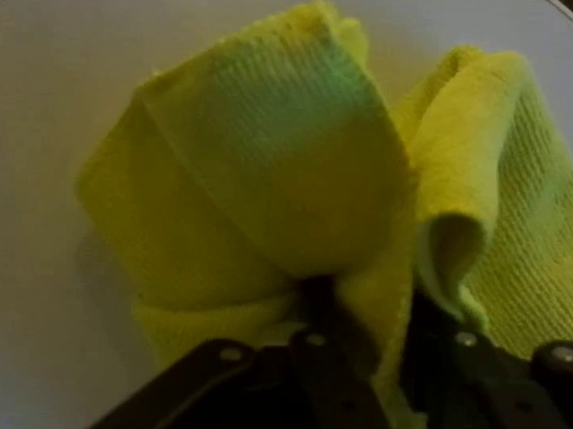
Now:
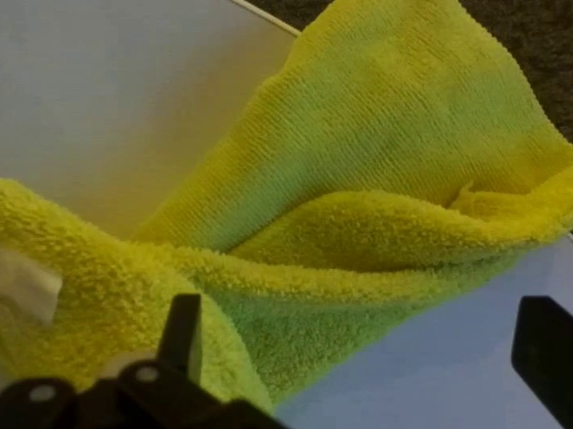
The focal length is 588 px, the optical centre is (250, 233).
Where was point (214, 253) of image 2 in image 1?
hidden
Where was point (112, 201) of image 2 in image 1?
hidden
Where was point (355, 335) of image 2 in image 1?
hidden
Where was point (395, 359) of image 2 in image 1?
out of view
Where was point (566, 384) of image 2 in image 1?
on the gripper
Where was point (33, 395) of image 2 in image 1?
on the gripper
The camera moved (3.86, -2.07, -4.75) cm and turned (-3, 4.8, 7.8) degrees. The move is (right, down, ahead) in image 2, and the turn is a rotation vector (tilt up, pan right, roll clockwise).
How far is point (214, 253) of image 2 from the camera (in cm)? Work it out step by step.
Same point in image 1: hidden, so can't triangulate
Estimated depth ≈ 22.5 cm
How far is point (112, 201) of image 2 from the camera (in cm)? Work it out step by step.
Same point in image 1: hidden, so can't triangulate
Estimated depth ≈ 23.7 cm
